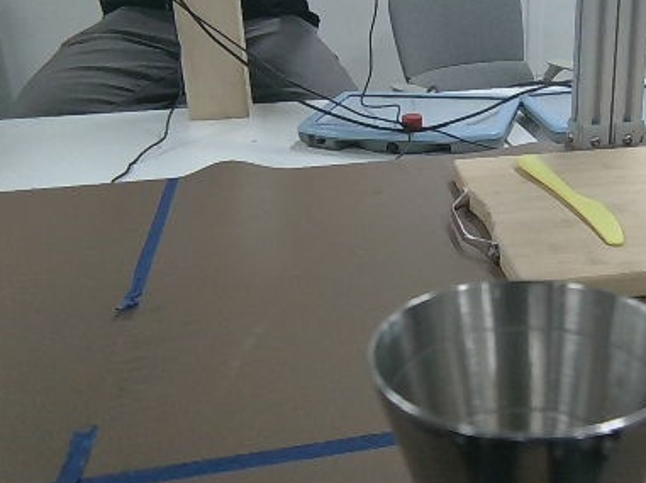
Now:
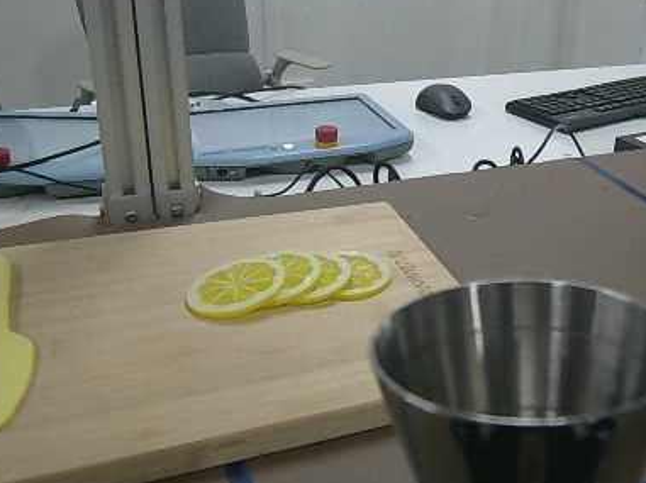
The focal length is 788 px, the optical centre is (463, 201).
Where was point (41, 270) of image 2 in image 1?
[564, 167]
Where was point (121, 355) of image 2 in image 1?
out of view
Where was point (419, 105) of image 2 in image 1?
out of view
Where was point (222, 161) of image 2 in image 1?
hidden
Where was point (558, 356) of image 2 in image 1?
out of view
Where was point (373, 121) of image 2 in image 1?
out of view
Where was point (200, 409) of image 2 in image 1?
out of view
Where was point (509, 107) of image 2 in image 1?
out of view
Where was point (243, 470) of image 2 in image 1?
out of view
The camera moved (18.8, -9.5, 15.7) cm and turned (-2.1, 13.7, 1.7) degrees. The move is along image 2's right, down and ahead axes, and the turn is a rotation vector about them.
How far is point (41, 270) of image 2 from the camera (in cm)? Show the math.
Match in image 1: (564, 167)
Lens distortion: small
Without the rotation = (564, 167) rotated by (2.1, -13.7, -1.7) degrees = (373, 138)
Shift in x = 373 − 41 = 332 px
Pixels from centre = 373 − 463 = -90 px
Depth = (focal length × move right − pixels from centre × move ahead) / shift = (788 × 18.8 − (-90) × 15.7) / 332 = (14814.4 − (-1413)) / 332 = 16227.4 / 332 = 48.9 cm
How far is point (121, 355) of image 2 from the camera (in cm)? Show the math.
Match in image 1: out of view, so can't triangulate
Depth by eye ≈ 41.3 cm
